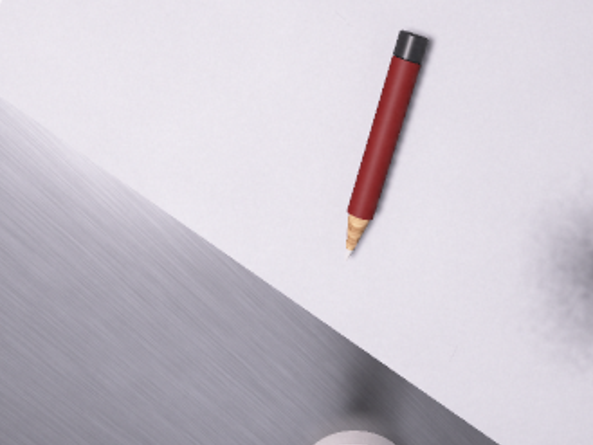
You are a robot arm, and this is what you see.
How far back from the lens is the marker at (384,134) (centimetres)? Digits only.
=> 39.6
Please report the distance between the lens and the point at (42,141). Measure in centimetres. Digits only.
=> 44.8
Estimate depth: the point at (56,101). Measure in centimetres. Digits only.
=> 43.7
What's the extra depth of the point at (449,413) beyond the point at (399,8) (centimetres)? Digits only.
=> 8.2
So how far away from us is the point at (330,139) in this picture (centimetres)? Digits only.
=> 42.0
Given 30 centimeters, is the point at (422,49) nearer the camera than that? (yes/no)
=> no
